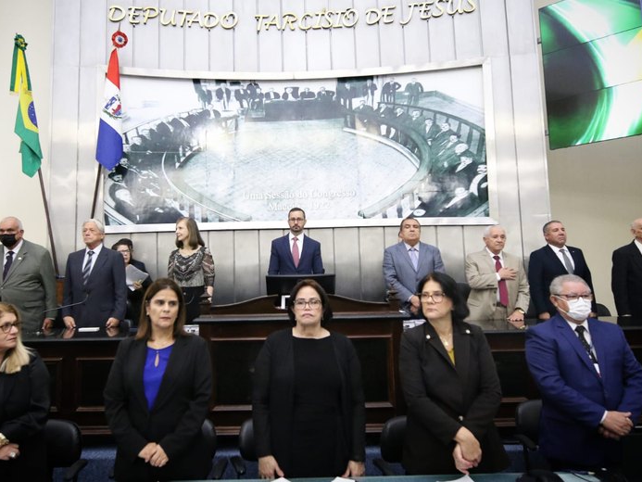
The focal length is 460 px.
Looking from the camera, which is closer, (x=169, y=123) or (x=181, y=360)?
(x=181, y=360)

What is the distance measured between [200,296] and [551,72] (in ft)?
15.0

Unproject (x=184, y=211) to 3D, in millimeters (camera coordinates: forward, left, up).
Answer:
(5178, 1544, 330)

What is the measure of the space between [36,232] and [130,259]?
1661mm

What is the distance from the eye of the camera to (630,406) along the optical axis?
2.13m

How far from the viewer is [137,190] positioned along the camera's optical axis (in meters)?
5.15

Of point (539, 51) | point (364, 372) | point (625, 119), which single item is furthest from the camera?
point (539, 51)

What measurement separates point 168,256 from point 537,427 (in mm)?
4063

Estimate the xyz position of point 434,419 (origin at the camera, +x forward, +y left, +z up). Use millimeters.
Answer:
(1913, -460, -724)

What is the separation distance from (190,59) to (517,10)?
389 centimetres

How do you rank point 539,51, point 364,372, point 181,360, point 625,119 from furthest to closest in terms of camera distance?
point 539,51 > point 625,119 > point 364,372 > point 181,360

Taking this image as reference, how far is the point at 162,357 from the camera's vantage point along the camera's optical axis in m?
1.99

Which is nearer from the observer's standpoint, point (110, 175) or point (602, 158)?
point (110, 175)

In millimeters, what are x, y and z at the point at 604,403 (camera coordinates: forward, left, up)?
(2149, -1264, -727)

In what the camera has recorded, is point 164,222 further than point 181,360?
Yes

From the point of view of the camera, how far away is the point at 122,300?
360 cm

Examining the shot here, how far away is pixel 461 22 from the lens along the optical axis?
5.57 m

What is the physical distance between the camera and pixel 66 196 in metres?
5.12

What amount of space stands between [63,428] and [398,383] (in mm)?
1843

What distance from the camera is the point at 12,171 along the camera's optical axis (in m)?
5.50

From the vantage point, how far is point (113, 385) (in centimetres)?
191

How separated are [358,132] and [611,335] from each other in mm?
3679

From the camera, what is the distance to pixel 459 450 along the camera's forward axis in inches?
73.6
